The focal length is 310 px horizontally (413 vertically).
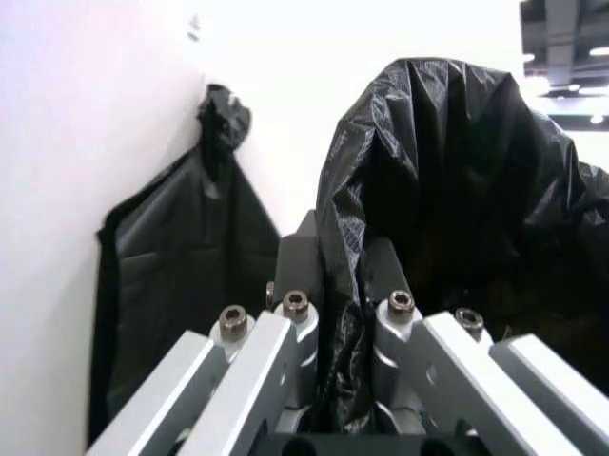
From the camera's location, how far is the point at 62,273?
351 millimetres

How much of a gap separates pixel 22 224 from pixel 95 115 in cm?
11.5

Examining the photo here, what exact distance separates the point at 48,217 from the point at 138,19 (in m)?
0.20

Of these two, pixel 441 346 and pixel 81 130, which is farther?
pixel 81 130

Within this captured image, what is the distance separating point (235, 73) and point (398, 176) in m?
0.44

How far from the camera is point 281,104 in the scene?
1.928 ft

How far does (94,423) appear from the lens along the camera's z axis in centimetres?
37.7

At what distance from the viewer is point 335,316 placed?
9.3 centimetres

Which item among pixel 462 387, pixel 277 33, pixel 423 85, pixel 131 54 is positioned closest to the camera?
pixel 462 387

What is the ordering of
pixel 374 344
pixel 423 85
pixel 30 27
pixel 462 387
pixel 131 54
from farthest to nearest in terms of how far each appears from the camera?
1. pixel 131 54
2. pixel 30 27
3. pixel 423 85
4. pixel 374 344
5. pixel 462 387

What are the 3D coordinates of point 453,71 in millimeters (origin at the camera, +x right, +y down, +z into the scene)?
(72, -57, 146)

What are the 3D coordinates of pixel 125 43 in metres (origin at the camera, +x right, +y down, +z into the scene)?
(-0.214, -0.170, 0.369)

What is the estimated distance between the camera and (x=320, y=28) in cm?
64.6

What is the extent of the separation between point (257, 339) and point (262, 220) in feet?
1.50

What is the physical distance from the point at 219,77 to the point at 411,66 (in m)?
0.40

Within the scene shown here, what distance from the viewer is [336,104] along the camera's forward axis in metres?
0.73

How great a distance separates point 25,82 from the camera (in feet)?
1.00

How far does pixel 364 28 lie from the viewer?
77.7cm

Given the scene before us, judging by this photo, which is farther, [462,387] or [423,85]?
[423,85]

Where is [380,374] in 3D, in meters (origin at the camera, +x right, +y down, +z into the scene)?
(0.023, 0.032, 0.091)

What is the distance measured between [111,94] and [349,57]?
0.55 metres

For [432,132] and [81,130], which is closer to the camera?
[432,132]

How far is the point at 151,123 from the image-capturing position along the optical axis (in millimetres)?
406
